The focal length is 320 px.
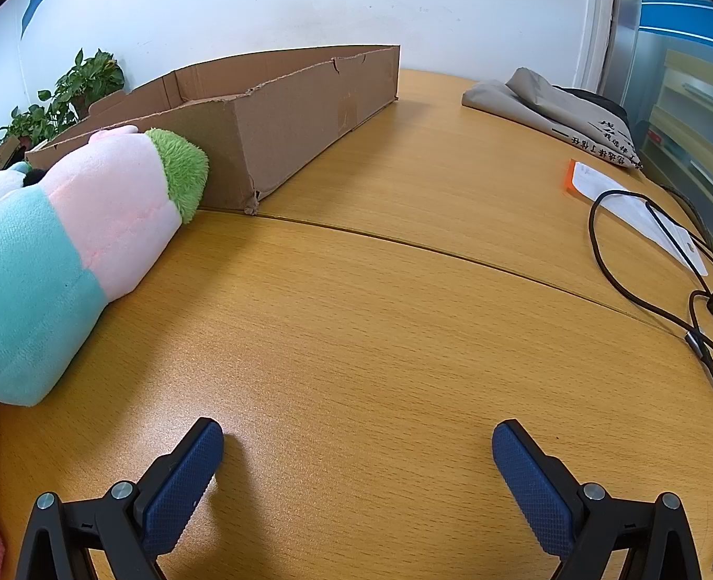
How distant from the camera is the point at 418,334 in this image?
0.14 metres

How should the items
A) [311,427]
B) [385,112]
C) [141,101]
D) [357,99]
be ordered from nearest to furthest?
[311,427] < [357,99] < [385,112] < [141,101]

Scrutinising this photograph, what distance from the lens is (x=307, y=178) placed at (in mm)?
236

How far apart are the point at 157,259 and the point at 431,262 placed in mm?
170

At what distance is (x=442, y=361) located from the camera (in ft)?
0.42

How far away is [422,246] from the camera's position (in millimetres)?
178

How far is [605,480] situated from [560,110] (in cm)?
50.4

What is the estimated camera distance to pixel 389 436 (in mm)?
107

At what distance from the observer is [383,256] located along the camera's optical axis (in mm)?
172

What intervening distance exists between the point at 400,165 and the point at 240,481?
0.802 ft

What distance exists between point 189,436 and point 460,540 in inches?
3.82

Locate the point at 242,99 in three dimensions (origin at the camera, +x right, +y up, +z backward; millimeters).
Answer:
(-64, 111, -152)

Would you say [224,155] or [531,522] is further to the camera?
[224,155]

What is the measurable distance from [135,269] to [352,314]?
0.412 ft

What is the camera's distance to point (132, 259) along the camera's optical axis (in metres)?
0.14

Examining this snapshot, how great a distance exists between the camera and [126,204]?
0.13 meters

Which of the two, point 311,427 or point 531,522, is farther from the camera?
point 311,427

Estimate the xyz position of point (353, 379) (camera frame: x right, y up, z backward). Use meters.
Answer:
(-0.001, -0.035, -0.123)

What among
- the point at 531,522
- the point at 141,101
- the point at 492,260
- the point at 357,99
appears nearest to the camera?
the point at 531,522

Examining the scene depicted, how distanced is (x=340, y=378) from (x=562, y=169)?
0.32 metres

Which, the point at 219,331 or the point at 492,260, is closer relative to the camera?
the point at 219,331

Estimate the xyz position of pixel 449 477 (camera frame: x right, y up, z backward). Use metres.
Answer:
(0.033, -0.065, -0.096)

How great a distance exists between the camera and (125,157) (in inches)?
4.74
